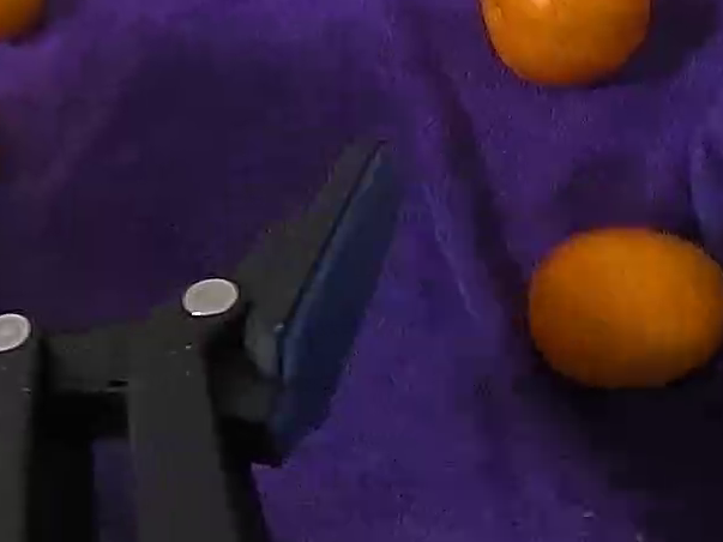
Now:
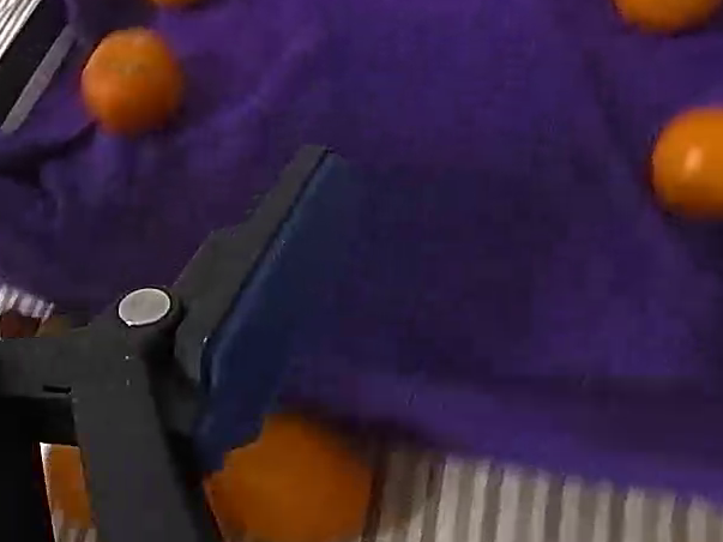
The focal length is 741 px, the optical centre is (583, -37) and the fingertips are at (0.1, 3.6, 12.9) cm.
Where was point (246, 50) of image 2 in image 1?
[63, 97]
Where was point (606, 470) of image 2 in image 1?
out of view
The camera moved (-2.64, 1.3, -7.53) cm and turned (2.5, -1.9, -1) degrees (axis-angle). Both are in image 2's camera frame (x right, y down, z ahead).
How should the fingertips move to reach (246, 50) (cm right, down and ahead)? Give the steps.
Same point in image 1: (63, 97)
Lens distortion: too large to triangulate
Depth by eye ≈ 26.7 cm
Right of the camera ≈ -13.2 cm
Down from the camera ≈ 3.4 cm
Offset = (right, down, depth) − fingertips = (-13.2, 3.4, 26.7) − (0.1, 3.6, 12.9) = (-13.3, -0.2, 13.8) cm
Between the fingers? no
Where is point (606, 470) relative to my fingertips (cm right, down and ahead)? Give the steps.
Same point in image 1: out of view, so can't triangulate
Depth by eye ≈ 14.5 cm
Right of the camera ≈ 0.5 cm
Down from the camera ≈ 12.0 cm
Offset = (right, down, depth) − fingertips = (0.5, 12.0, 14.5) − (0.1, 3.6, 12.9) = (0.4, 8.4, 1.6) cm
Between the fingers? no
